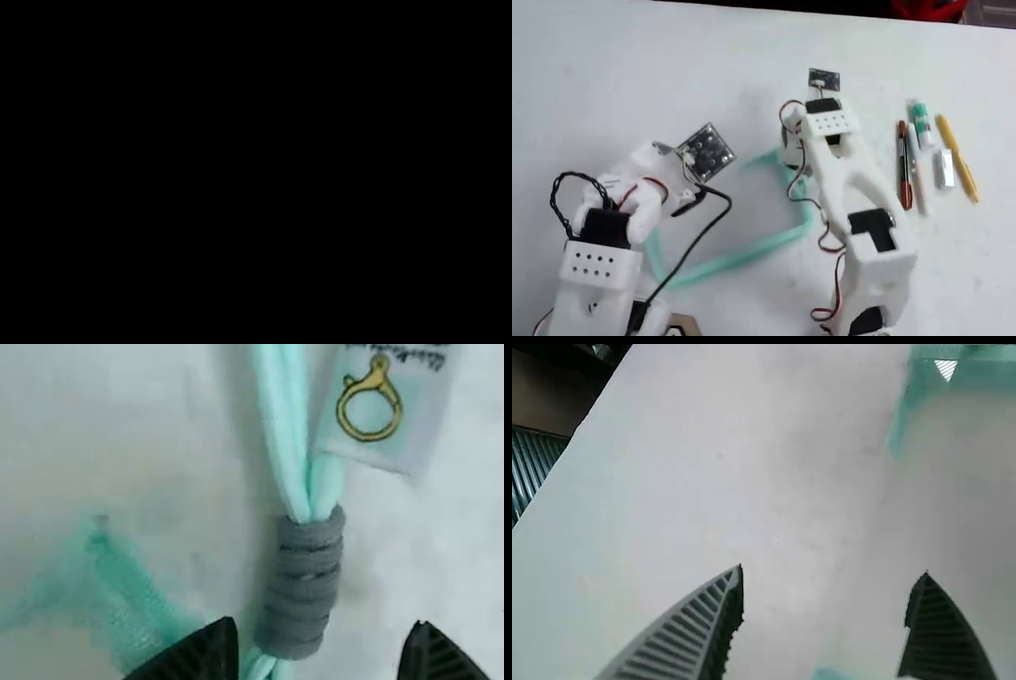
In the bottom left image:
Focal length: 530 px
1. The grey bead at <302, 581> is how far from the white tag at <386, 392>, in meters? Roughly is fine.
0.05
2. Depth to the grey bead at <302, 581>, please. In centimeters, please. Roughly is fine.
14
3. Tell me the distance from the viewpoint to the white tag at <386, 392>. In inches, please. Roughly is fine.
5
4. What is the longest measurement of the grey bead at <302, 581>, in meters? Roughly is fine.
0.04
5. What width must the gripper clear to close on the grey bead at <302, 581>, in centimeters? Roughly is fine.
2
